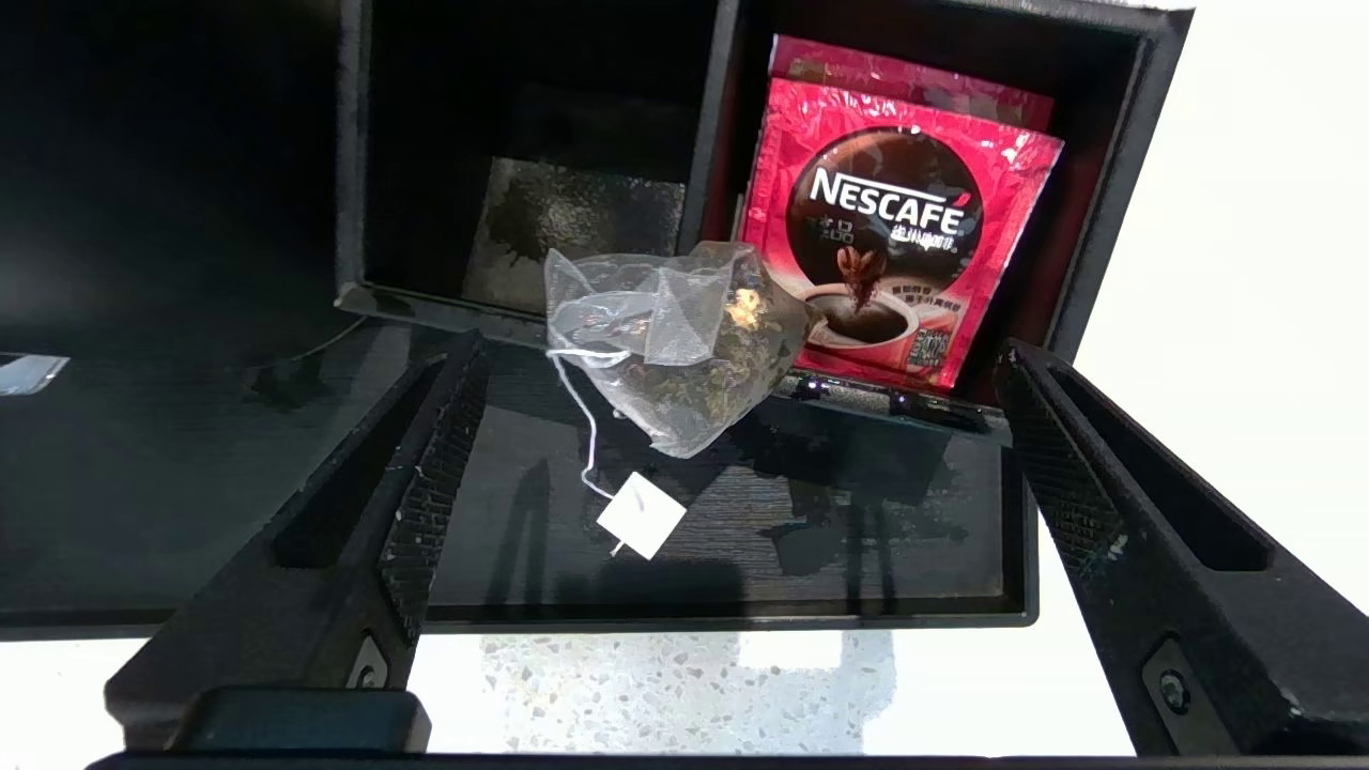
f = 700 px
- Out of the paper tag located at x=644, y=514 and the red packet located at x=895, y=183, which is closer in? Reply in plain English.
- The red packet, I think.
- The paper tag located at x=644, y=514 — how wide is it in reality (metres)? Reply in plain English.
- That'd be about 0.021 m.
